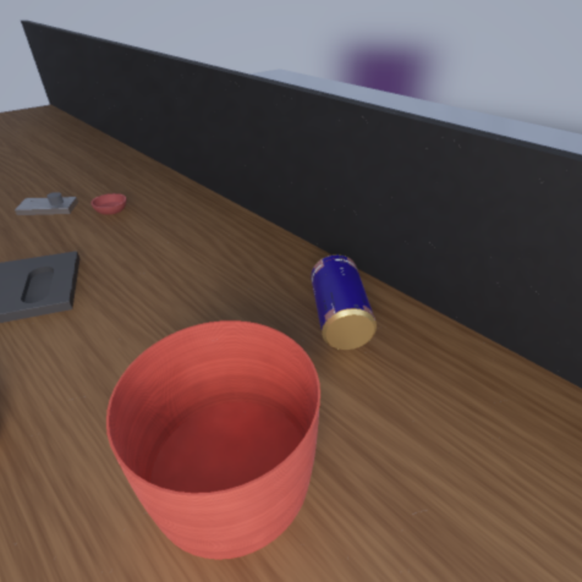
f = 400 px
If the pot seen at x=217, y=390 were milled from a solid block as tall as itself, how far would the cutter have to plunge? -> About 0.112 meters
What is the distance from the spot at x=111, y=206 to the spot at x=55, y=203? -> About 0.099 meters
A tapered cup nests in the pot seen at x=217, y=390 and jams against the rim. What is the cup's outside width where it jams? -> About 0.152 meters
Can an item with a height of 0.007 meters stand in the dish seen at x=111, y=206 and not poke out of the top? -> Yes
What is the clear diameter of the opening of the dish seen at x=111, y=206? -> About 0.056 meters
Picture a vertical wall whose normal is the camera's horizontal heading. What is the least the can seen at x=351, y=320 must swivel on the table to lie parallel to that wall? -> About 86 degrees
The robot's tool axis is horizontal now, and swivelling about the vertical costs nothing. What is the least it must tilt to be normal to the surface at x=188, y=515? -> About 1 degree
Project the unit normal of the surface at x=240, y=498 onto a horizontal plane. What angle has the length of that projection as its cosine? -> About 0 degrees
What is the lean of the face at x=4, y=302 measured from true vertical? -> About 90 degrees
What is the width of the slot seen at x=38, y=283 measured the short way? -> About 0.034 meters
